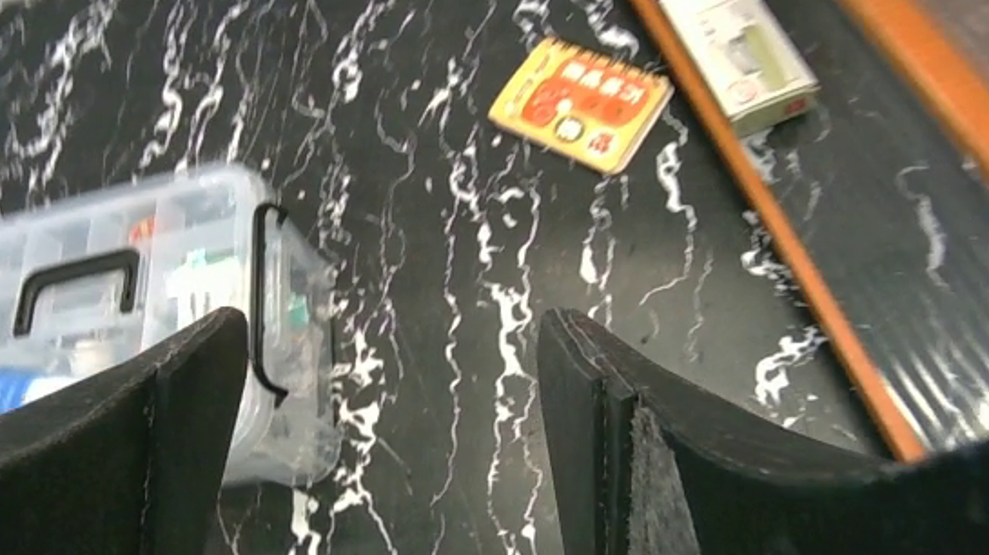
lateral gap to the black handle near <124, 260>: left by 15.9cm
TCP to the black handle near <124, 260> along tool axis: 16.5cm
